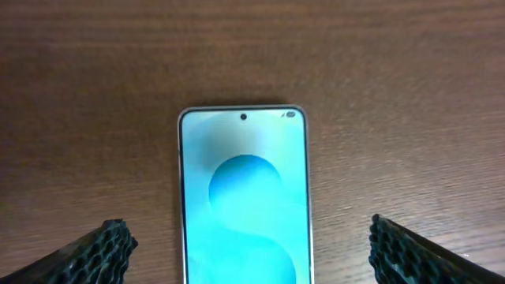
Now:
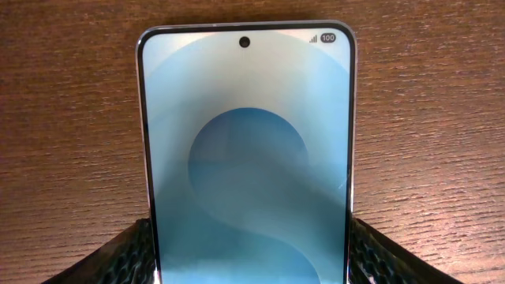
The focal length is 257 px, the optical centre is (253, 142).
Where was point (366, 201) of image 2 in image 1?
[328, 210]
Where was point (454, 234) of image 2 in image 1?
hidden
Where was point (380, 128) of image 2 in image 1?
[332, 164]
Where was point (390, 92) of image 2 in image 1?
[336, 142]
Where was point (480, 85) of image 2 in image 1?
[385, 137]
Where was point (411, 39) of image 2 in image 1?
[344, 112]
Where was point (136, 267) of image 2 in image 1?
on the gripper
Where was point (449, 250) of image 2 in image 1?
hidden
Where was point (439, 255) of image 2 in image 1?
hidden
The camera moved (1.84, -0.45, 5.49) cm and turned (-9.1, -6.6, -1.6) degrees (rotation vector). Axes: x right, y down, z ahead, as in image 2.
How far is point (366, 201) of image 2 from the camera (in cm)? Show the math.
Match in image 1: (328, 210)
Lens distortion: small
With the camera's turn undone = (328, 210) rotated by (9.1, 6.6, 1.6) degrees = (357, 172)
Disparity in y = 172 − 201 = -29 px
Pixels from centre = 172 − 142 = 30 px
Depth = (focal length × move down − pixels from centre × move ahead) / disparity = (257 × (-0.45) − 30 × 5.49) / (-29) = (-115.65 − 164.7) / (-29) = -280.35 / (-29) = 9.7 cm
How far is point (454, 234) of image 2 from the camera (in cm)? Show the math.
Match in image 1: hidden, so can't triangulate
Depth ≈ 9.9 cm
